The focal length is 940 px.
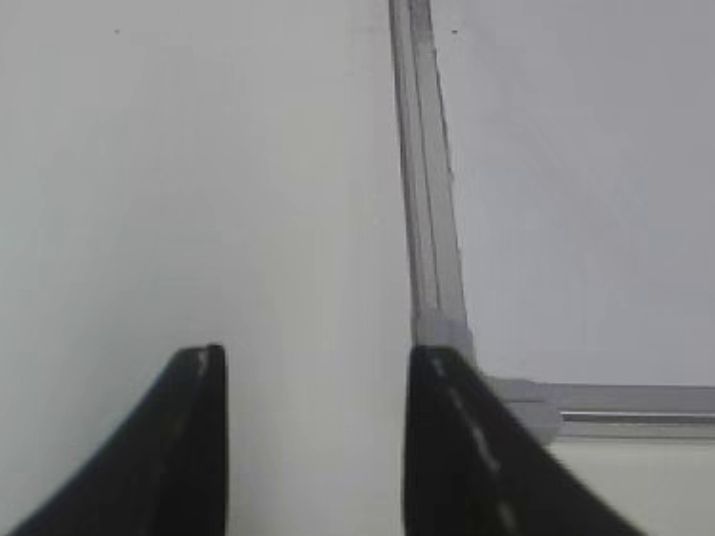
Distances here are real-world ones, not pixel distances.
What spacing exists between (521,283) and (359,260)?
0.067m

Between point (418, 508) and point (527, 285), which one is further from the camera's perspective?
point (527, 285)

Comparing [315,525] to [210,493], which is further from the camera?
[315,525]

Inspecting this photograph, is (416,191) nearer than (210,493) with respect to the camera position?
No

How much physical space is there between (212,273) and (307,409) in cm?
7.1

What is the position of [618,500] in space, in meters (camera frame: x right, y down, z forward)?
(0.093, 0.082, 0.359)

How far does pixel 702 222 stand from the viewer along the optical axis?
0.418 meters

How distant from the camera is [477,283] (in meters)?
0.395

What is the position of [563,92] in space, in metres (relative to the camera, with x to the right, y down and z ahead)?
(0.098, -0.084, 0.452)

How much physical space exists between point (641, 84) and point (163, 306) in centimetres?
25.1

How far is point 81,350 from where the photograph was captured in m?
0.371

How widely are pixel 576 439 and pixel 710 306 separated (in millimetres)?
82

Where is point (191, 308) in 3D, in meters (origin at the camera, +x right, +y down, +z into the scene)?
(-0.068, 0.017, 0.384)

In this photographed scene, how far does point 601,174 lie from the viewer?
42.8 cm

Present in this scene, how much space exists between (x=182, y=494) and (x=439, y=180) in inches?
13.50

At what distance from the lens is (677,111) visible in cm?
44.9

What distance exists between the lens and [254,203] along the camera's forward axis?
412 millimetres

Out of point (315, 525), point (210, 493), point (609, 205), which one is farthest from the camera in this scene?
point (609, 205)

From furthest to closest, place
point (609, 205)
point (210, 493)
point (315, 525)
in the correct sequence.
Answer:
1. point (609, 205)
2. point (315, 525)
3. point (210, 493)

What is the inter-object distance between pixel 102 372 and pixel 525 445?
0.969 feet

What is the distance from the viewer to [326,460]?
356mm

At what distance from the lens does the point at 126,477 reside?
8.7 cm

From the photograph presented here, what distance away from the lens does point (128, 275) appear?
38.9 centimetres
